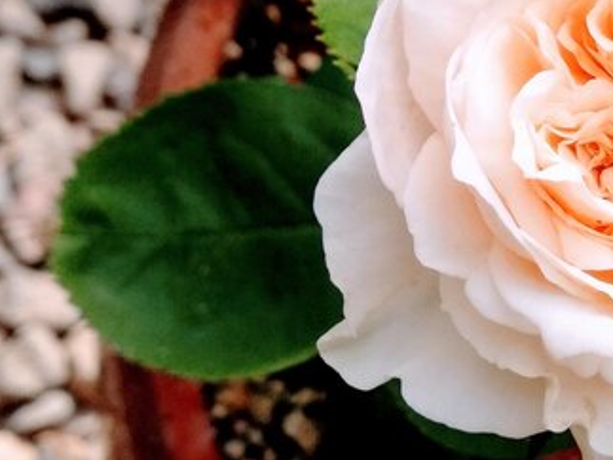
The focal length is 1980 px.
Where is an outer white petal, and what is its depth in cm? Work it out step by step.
Location: (407, 314)
Endpoints: (319, 181), (494, 432)
Size in pixels = sqrt((494 - 319)^2 + (432 - 181)^2) = 306 px
Actual size: about 3.9 cm
Depth = focal length * actual size / size in pixels = 1980 * 3.9 / 306 = 25.2 cm
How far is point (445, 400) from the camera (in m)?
0.247
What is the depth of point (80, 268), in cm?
34.9
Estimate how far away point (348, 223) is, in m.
0.249
